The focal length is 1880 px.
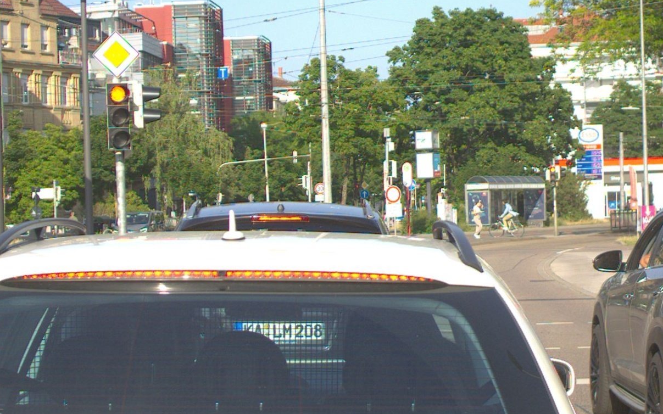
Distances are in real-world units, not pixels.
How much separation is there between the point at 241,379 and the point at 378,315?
349mm

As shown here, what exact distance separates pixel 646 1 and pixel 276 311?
252 ft

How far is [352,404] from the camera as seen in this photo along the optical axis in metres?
3.55

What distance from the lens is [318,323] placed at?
11.6 feet

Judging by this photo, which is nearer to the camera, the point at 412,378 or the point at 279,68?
the point at 412,378

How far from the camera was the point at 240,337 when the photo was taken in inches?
137

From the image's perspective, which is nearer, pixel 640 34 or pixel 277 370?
pixel 277 370

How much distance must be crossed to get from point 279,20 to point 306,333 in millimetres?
51291

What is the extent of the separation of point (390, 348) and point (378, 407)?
0.33 m

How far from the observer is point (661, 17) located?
223 feet

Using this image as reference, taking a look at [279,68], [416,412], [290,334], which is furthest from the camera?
[279,68]

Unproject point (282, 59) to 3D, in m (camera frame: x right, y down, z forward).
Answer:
(-1.43, -4.27, 54.91)

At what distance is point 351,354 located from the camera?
362 centimetres

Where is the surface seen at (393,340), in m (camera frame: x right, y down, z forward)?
(0.12, 0.26, 3.75)

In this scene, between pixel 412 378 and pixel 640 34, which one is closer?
pixel 412 378

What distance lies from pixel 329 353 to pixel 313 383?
62 millimetres

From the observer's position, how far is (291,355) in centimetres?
361

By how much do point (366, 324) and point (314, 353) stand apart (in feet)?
0.48

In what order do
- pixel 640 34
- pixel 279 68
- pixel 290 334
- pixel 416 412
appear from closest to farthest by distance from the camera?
pixel 416 412 → pixel 290 334 → pixel 279 68 → pixel 640 34

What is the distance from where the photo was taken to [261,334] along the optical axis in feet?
12.1

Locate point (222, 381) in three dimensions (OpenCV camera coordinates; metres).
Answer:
(-0.20, 0.32, 3.45)

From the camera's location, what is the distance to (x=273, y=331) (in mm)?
3520

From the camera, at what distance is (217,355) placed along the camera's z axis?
3.56 meters
